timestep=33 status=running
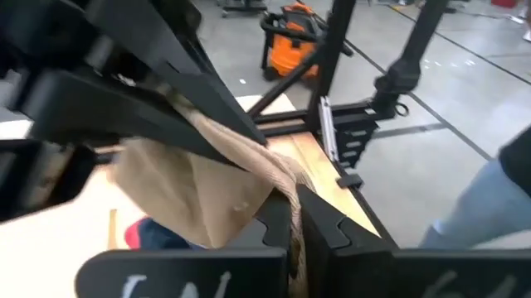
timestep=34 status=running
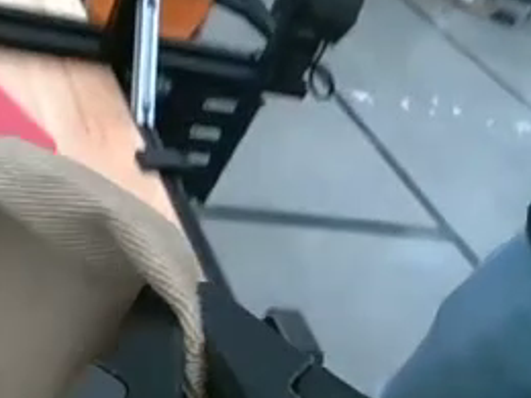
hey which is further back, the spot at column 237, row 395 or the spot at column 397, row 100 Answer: spot at column 397, row 100
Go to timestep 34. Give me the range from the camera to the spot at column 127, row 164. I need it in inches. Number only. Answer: 25
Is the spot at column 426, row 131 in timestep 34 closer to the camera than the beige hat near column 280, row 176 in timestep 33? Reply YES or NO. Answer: NO
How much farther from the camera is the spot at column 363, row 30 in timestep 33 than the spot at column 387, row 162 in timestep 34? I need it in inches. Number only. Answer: 31
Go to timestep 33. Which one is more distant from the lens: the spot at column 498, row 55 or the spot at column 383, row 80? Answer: spot at column 498, row 55
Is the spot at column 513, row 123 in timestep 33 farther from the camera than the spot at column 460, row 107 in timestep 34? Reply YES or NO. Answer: NO
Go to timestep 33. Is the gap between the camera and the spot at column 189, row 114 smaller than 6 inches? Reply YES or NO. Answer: YES
